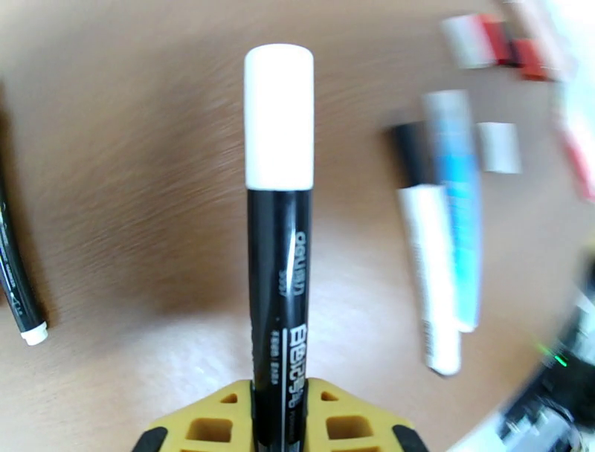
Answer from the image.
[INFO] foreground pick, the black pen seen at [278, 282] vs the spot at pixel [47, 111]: The black pen seen at [278, 282]
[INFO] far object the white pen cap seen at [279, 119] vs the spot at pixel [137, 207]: The spot at pixel [137, 207]
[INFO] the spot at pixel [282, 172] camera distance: 0.062 meters
